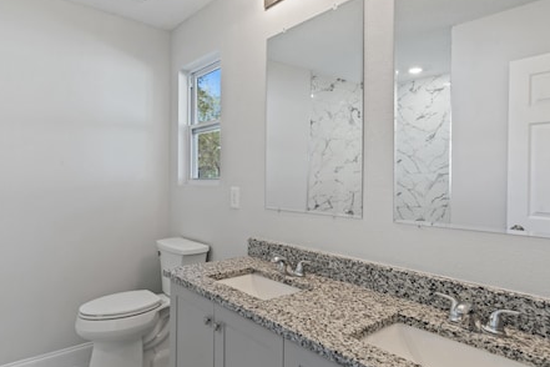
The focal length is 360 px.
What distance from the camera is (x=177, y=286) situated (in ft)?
5.11

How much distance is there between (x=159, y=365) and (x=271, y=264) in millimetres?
1110

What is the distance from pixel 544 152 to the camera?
105cm

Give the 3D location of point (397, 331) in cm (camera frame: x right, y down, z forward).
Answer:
(38, 46, 112)

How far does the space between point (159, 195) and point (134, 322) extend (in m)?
1.04

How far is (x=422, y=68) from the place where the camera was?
1303 mm

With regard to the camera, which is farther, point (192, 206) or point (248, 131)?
point (192, 206)

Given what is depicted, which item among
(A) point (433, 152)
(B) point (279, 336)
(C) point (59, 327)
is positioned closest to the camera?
(B) point (279, 336)

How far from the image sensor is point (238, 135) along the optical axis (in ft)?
7.00

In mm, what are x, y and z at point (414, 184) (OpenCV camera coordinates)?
(505, 4, 1330)

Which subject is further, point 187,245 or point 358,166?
point 187,245

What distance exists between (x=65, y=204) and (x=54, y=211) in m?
0.08

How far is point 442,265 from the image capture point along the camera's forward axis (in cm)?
124

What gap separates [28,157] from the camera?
7.16ft

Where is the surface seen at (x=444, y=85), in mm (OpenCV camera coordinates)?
(576, -332, 1257)

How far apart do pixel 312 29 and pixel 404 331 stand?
1.34 m

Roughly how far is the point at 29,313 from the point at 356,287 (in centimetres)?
204

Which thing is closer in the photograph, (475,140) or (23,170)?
(475,140)

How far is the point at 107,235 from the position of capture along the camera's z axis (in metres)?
2.50

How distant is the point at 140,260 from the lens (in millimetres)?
2646

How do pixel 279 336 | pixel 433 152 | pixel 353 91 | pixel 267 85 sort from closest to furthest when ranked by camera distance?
pixel 279 336
pixel 433 152
pixel 353 91
pixel 267 85

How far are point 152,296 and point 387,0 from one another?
2.00 m

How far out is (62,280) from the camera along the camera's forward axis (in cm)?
231
